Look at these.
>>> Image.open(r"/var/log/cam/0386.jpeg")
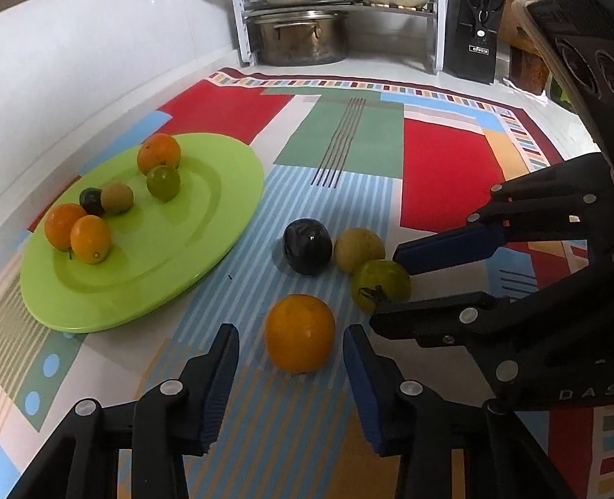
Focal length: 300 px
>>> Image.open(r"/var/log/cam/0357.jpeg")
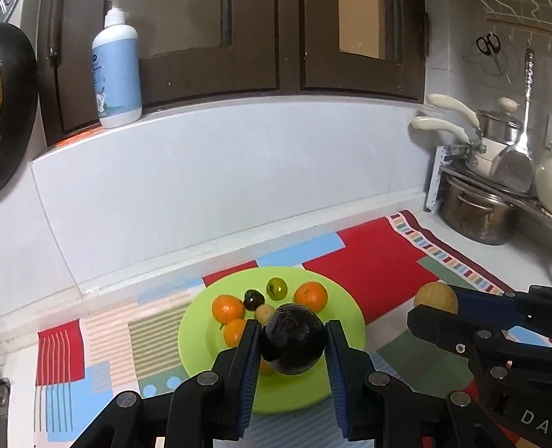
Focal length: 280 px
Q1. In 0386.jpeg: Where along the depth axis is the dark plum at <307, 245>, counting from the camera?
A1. 0.155m.

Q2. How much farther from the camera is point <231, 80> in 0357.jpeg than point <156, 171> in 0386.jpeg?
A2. 0.169m.

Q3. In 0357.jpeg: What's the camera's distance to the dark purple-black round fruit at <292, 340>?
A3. 0.098m.

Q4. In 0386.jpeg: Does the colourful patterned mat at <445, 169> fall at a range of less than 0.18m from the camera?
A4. No.

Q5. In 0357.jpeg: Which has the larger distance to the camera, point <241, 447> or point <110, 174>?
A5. Point <110, 174>.

